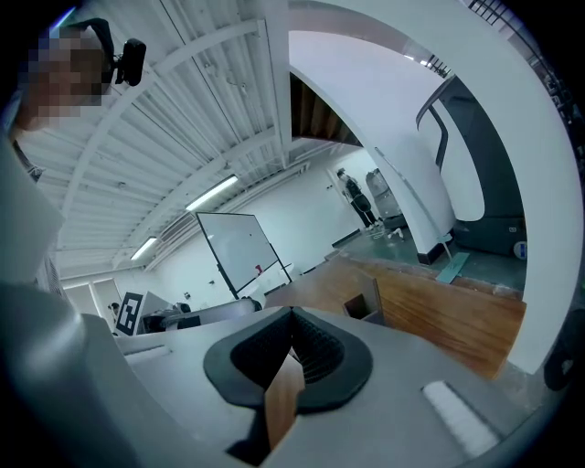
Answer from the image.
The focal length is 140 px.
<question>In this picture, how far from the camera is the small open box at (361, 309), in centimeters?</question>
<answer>Roughly 26.5 centimeters from the viewpoint.</answer>
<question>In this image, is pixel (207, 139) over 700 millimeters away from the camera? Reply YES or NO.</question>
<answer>YES.</answer>
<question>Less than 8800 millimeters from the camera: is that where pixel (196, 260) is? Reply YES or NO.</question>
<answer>YES.</answer>
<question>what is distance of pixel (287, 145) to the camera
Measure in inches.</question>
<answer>About 93.3 inches from the camera.</answer>
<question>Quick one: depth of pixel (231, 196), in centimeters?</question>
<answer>357.8 centimeters or so.</answer>
